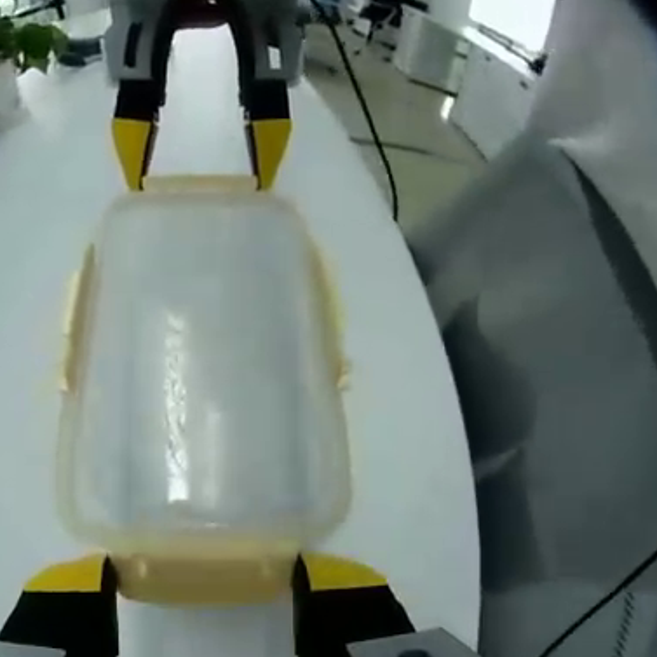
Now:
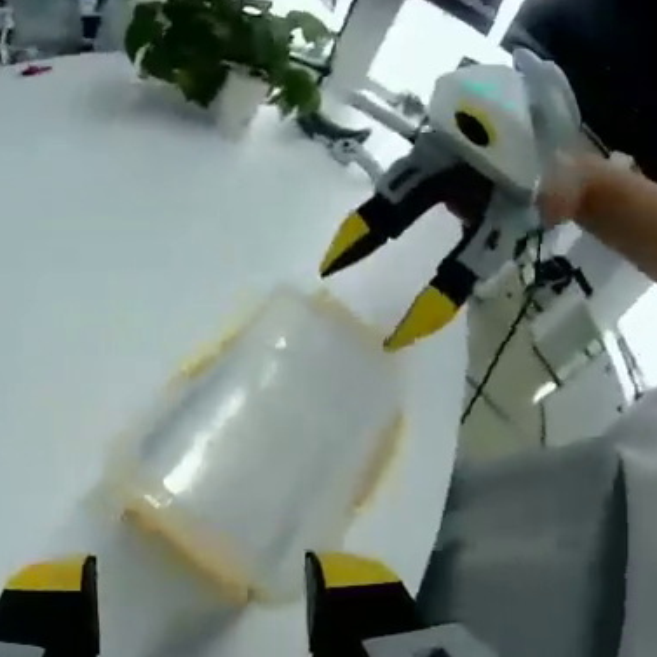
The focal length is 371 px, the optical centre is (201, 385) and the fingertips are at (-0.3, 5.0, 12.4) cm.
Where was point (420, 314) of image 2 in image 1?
[264, 142]
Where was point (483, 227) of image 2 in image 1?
[249, 36]
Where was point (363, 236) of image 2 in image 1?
[148, 131]
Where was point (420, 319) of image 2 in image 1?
[268, 147]
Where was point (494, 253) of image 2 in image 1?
[283, 49]
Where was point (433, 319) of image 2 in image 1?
[276, 142]
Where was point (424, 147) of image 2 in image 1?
out of view
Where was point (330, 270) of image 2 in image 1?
[142, 180]
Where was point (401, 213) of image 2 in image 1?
[157, 80]
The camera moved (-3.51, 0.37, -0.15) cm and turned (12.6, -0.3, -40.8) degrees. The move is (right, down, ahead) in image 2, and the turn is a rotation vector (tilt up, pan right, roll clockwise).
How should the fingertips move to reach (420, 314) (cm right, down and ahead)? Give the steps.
In image 1: (264, 142)
Lens distortion: too large to triangulate
Estimated depth ≈ 18.4 cm
Right of the camera ≈ 12.7 cm
Down from the camera ≈ -4.1 cm
Offset = (right, down, depth) - fingertips = (12.7, -4.1, 18.4) - (-0.3, 5.0, 12.4) = (13.0, -9.1, 6.0) cm
Between the fingers? no
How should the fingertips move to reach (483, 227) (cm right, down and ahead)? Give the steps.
In image 1: (249, 36)
Lens distortion: too large to triangulate
Estimated depth ≈ 15.3 cm
Right of the camera ≈ 16.4 cm
Down from the camera ≈ -9.2 cm
Offset = (right, down, depth) - fingertips = (16.4, -9.2, 15.3) - (-0.3, 5.0, 12.4) = (16.7, -14.2, 2.9) cm
Between the fingers? no
